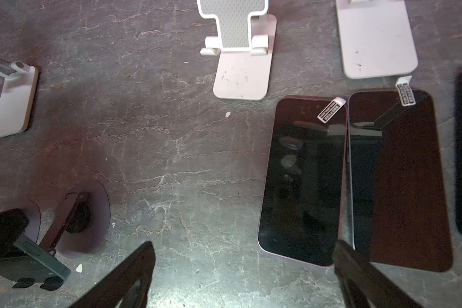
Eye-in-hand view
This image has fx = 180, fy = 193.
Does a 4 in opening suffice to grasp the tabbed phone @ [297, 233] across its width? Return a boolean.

true

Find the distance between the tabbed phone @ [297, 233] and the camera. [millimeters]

The depth is 168 mm.

